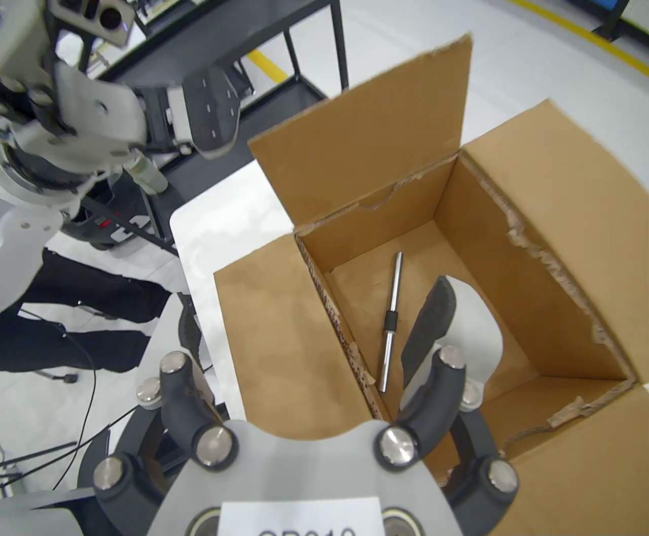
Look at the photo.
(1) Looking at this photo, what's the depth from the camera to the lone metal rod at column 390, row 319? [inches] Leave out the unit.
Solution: 15.0
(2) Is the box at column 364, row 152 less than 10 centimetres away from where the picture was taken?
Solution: no
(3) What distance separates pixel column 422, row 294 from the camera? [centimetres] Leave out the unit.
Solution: 39.7
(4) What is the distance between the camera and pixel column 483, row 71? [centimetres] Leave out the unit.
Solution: 121.5
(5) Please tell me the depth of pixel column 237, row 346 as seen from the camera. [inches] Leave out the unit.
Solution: 11.5
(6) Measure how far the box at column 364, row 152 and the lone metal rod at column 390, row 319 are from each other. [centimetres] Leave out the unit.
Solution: 24.6
